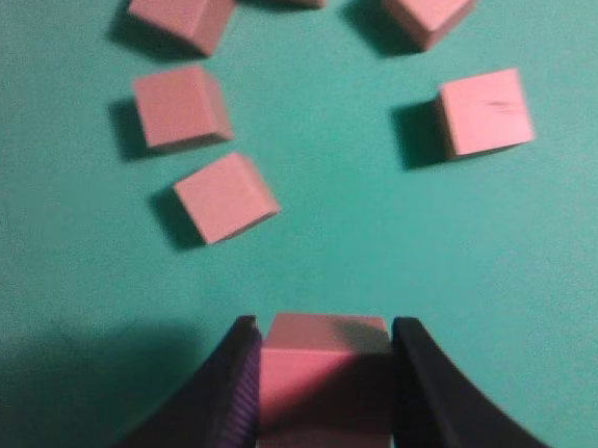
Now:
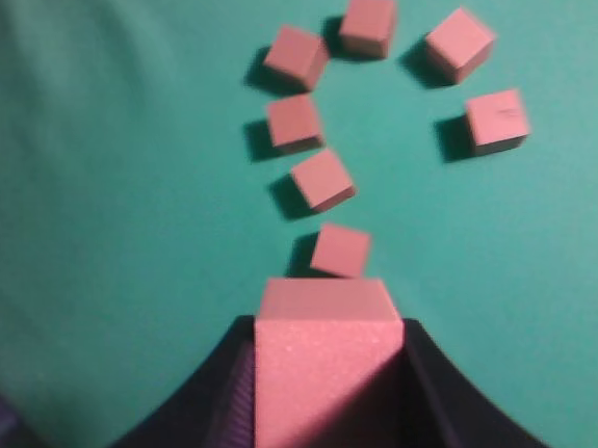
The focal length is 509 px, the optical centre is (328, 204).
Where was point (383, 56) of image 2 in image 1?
[317, 4]
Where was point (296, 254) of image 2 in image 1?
[191, 300]
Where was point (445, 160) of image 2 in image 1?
[406, 165]
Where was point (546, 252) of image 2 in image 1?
[540, 299]
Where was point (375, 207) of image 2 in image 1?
[306, 233]
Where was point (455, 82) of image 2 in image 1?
[423, 48]
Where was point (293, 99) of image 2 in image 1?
[179, 70]
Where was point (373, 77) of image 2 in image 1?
[303, 36]
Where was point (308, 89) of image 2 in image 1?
[203, 54]
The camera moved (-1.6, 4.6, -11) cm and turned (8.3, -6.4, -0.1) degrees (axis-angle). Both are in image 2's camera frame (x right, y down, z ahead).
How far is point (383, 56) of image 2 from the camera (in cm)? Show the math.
Same point in image 1: (317, 4)
Lens distortion: small
With the camera's turn undone = (317, 4) rotated by (-8.3, 6.4, 0.1) degrees = (374, 85)
Shift in y = 85 - 56 = 29 px
Pixels from centre = 85 - 204 = -119 px
Depth = (focal length · move down - pixels from centre · move ahead) / shift = (509 · 4.6 - (-119) · (-11)) / 29 = (2341.4 - 1309) / 29 = 1032.4 / 29 = 35.6 cm
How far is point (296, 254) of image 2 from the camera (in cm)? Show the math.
Same point in image 1: (191, 300)
Lens distortion: small
With the camera's turn undone = (191, 300) rotated by (-8.3, 6.4, 0.1) degrees = (246, 376)
Shift in y = 376 - 254 = 122 px
Pixels from centre = 376 - 204 = 172 px
Depth = (focal length · move down - pixels from centre · move ahead) / shift = (509 · 4.6 - 172 · (-11)) / 122 = (2341.4 - (-1892)) / 122 = 4233.4 / 122 = 34.7 cm
